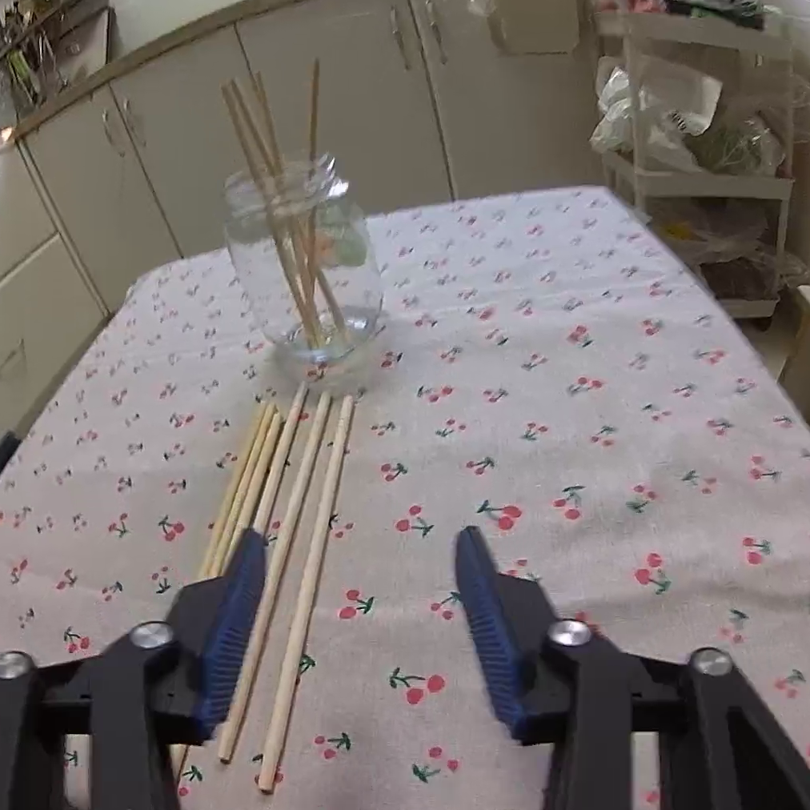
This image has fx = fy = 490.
Quick one: in the image, is the chopstick at pixel (306, 598) down or up from the jar at pixel (298, 237)? Answer: down
Is the gripper opening of 30 millimeters wide enough to fit around the jar at pixel (298, 237)? Answer: no
